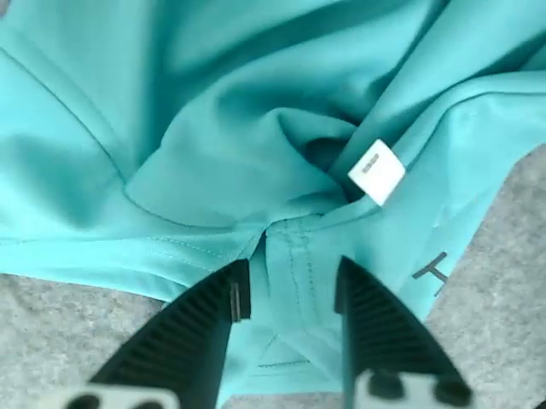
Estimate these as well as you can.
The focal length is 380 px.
right or left: where does the small white tag seen at column 378, row 172 have to go to get to the teal shirt seen at column 182, row 138? Answer: Left
Is the width of the small white tag seen at column 378, row 172 larger than 2 inches? Answer: No
